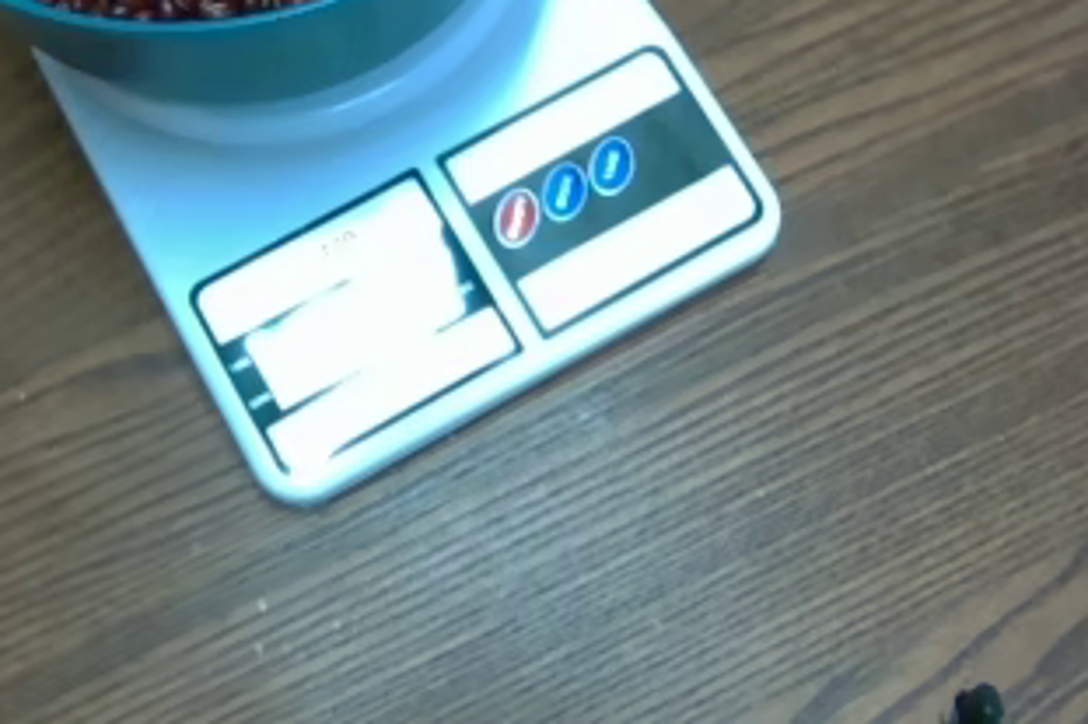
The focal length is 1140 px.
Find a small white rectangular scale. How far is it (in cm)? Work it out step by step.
Location: (414, 229)
Opposite edges: (159, 289), (662, 28)
Span in the image = √((662 − 159)² + (289 − 28)²) = 567 px
Actual span ≈ 15.0 cm
Depth = focal length × actual span / span in the image = 1140 × 15.0 / 567 = 30.2 cm
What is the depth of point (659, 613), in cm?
27.9
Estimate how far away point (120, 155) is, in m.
0.302
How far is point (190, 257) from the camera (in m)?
0.293
